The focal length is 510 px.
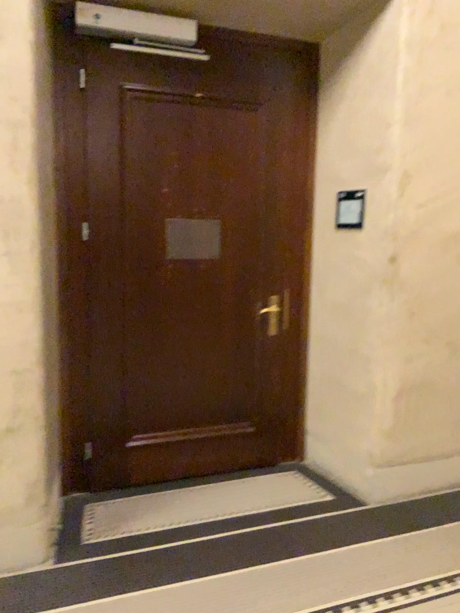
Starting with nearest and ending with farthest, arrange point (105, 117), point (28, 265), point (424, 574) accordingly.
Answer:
point (28, 265), point (424, 574), point (105, 117)

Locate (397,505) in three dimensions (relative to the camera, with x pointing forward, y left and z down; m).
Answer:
(2.81, -0.91, 1.10)

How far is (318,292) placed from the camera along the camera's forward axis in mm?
3096

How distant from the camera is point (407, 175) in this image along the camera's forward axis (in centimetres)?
262

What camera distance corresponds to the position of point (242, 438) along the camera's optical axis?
10.4ft

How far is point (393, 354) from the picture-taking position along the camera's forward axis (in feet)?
8.98

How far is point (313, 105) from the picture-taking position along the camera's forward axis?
300cm

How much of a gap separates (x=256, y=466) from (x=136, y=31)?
8.30ft

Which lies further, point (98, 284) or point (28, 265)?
point (98, 284)

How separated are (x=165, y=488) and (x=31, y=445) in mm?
982

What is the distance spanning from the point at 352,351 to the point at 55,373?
5.30 feet

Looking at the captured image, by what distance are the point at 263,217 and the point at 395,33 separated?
3.71 ft

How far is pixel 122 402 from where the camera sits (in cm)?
287

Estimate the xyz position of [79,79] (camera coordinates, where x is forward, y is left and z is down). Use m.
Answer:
(2.55, 0.75, -1.12)

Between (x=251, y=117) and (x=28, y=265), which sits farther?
(x=251, y=117)

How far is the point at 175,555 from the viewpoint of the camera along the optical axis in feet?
7.66

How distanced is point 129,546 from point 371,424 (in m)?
1.39

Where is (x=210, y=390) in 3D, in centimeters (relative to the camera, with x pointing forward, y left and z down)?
(304, 12, 51)

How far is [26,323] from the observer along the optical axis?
210 cm

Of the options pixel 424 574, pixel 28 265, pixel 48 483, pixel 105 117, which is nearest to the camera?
pixel 28 265

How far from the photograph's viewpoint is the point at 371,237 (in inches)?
106

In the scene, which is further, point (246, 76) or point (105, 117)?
point (246, 76)

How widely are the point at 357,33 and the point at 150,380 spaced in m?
2.17
